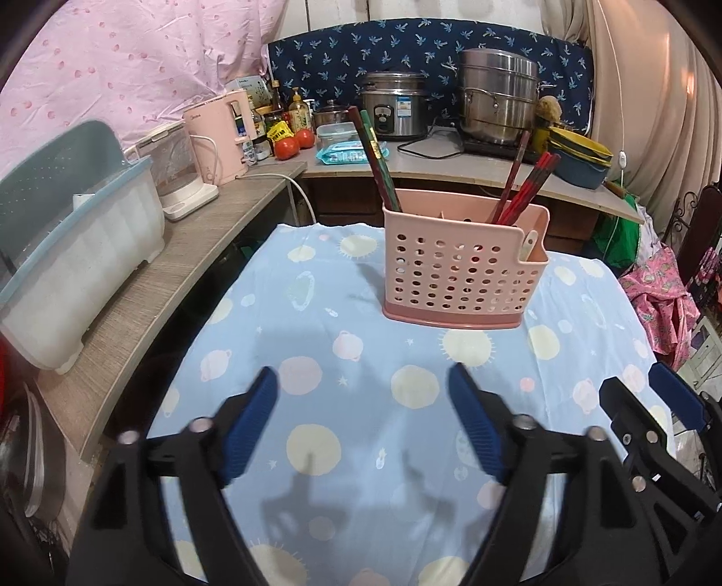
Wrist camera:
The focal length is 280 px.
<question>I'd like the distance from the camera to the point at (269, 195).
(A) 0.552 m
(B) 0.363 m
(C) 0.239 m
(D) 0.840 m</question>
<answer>A</answer>
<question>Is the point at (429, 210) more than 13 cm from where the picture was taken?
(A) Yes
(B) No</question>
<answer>A</answer>
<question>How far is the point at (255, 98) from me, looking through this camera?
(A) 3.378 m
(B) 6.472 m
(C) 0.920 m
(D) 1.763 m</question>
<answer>C</answer>
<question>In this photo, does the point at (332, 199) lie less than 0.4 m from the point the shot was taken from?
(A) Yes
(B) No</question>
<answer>B</answer>
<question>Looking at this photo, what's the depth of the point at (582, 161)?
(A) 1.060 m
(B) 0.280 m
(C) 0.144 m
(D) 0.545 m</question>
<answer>D</answer>
